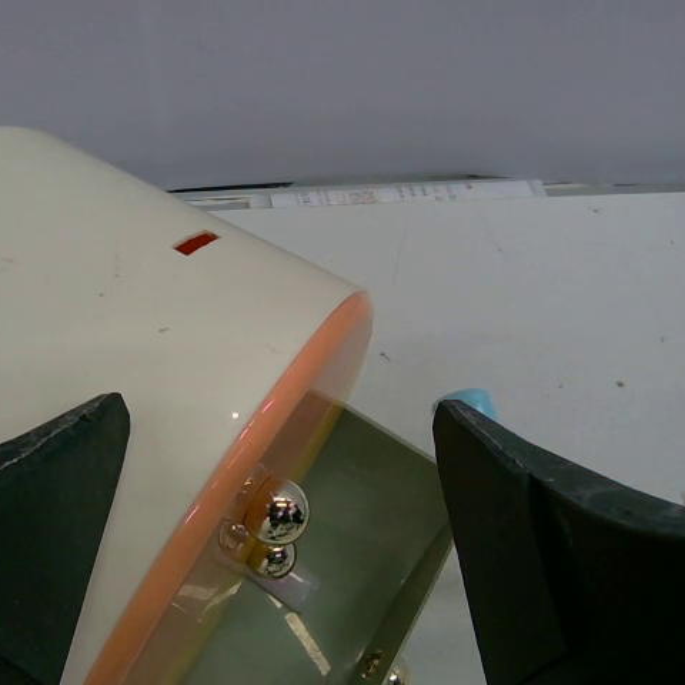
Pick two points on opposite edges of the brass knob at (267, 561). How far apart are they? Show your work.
True size ≈ 2.2 cm
Endpoints: (247, 561), (294, 561)
Size in the image = 294 − 247 = 47 px
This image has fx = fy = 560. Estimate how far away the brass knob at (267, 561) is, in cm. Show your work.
Depth = focal length × true size / size in the image = 560 × 2.2 / 47 = 26.2 cm
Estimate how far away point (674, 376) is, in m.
0.48
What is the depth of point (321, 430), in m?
0.28
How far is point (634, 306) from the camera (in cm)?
52.0
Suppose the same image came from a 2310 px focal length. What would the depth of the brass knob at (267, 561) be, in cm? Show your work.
Depth = focal length × true size / size in the image = 2310 × 2.2 / 47 = 108.1 cm
